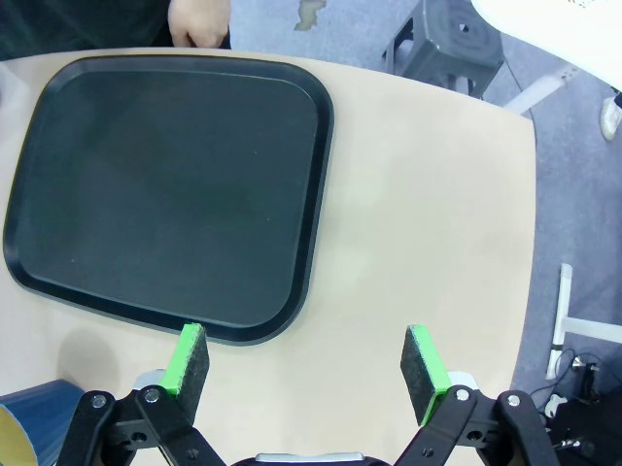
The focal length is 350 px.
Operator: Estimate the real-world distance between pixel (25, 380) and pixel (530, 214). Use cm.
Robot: Around 60.5 centimeters.
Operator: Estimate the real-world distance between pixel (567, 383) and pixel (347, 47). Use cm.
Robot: Around 169.8 centimeters.
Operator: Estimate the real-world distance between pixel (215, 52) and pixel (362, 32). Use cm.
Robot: Around 114.4 centimeters.
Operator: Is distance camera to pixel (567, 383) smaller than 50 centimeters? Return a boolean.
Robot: False
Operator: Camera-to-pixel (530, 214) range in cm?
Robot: Around 33.0 centimeters.
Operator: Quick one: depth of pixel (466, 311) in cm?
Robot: Around 31.9 centimeters.
